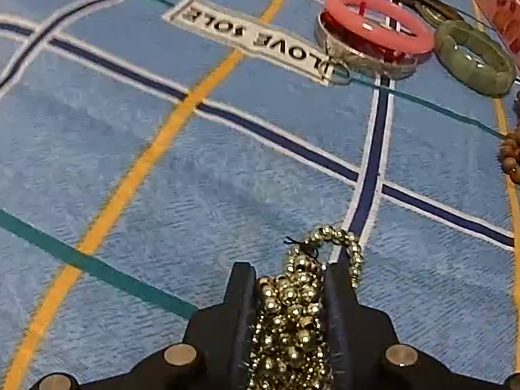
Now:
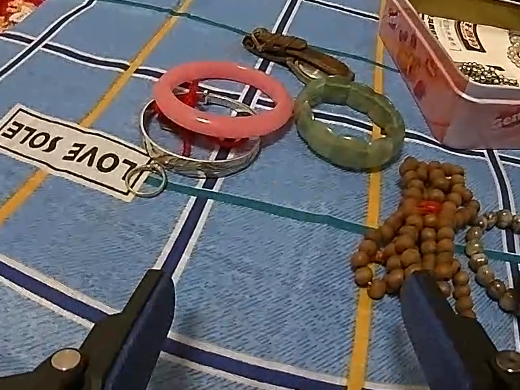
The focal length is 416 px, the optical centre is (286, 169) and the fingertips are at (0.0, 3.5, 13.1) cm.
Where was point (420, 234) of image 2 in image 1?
out of view
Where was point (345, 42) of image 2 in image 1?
out of view
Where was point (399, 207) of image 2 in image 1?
out of view
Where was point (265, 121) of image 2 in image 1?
[419, 44]
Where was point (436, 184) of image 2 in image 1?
out of view
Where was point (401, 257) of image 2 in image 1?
out of view
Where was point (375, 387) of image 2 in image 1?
out of view
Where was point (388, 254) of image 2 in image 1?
out of view
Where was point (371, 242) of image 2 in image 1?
[513, 141]
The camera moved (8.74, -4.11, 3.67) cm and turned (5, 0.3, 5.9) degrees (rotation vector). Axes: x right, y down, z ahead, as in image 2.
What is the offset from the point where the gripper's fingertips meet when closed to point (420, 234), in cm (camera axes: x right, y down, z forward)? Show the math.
Same point in image 1: out of view, so can't triangulate
Estimated depth ≈ 17.2 cm
Right of the camera ≈ 5.8 cm
Down from the camera ≈ 2.8 cm
From the fingertips = (right, down, depth) − fingertips = (5.8, 2.8, 17.2) − (0.0, 3.5, 13.1) = (5.8, -0.7, 4.1) cm
Would closing now pinch that exact spot? no
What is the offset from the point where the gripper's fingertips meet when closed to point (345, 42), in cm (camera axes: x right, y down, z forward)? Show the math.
Same point in image 1: out of view, so can't triangulate
Estimated depth ≈ 31.1 cm
Right of the camera ≈ 4.6 cm
Down from the camera ≈ -9.9 cm
From the fingertips = (right, down, depth) − fingertips = (4.6, -9.9, 31.1) − (0.0, 3.5, 13.1) = (4.6, -13.4, 18.0) cm
Would closing now pinch that exact spot? no
